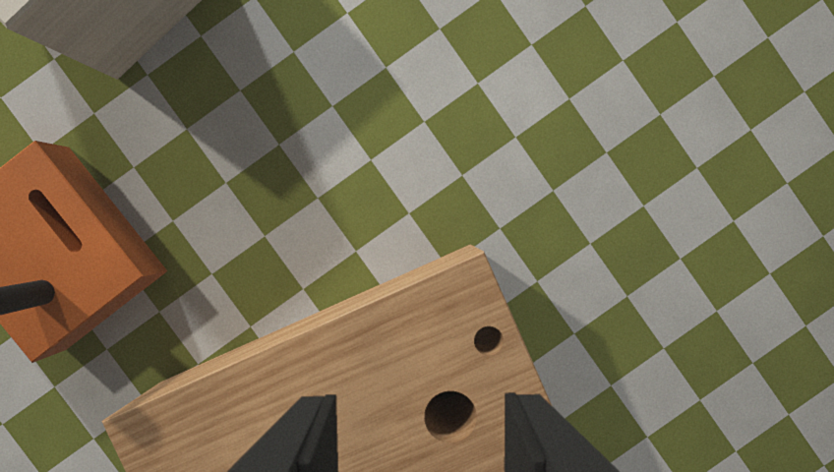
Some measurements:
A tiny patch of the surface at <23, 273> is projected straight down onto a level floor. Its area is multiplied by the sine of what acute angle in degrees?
90
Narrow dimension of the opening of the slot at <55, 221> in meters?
0.006
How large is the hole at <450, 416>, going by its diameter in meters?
0.018
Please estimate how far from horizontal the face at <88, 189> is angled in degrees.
90
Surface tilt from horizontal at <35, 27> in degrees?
90
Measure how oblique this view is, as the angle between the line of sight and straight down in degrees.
2
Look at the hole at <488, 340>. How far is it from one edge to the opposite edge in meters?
0.010
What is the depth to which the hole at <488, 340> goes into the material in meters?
0.015
